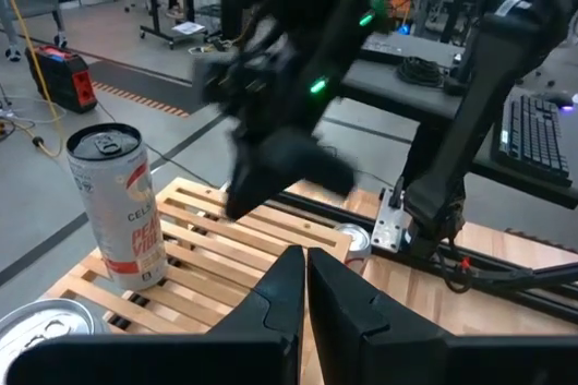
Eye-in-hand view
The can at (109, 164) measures 5.4 centimeters across.
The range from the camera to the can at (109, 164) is 25.6 centimeters.
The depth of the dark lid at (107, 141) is 26.9 centimeters.
